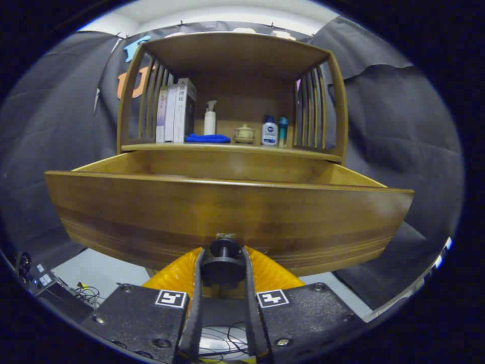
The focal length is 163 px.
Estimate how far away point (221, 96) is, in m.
0.591
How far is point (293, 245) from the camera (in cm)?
14.3
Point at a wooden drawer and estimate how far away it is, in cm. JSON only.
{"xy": [228, 217], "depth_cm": 13.5}
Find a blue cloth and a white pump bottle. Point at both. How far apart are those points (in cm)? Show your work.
Blue cloth: pixel (208, 138), depth ≈ 51.5 cm
White pump bottle: pixel (210, 117), depth ≈ 58.1 cm
Offset in the image plane ≈ 12.3 cm
Depth offset = 58.1 - 51.5 = 6.6 cm
Straight-line distance = √(offset in the image plane² + depth offset²) = √(12.3² + 6.6²) = 14.0 cm
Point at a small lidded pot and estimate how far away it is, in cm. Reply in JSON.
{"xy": [245, 133], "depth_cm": 56.7}
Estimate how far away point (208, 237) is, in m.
0.138
